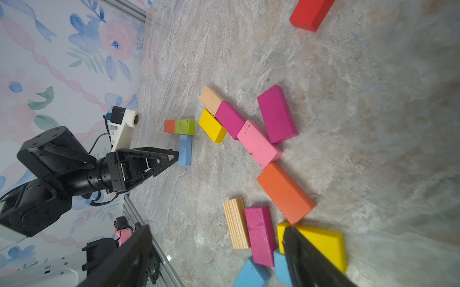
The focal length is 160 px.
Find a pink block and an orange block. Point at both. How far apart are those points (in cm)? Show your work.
Pink block: at (281, 129), depth ≈ 18.3 cm
Orange block: at (291, 199), depth ≈ 17.1 cm
Gap in the image plane ≈ 7.0 cm
Depth gap = 18.3 - 17.1 = 1.2 cm
Distance = √(gap in the image plane² + depth gap²) = √(7.0² + 1.2²) = 7.1 cm
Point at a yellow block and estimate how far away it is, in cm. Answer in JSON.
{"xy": [326, 240], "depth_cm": 14.6}
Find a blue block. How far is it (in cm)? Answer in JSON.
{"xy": [254, 276], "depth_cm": 19.9}
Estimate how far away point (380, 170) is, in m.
0.14
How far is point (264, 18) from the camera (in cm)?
23.1
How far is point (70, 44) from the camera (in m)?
0.56
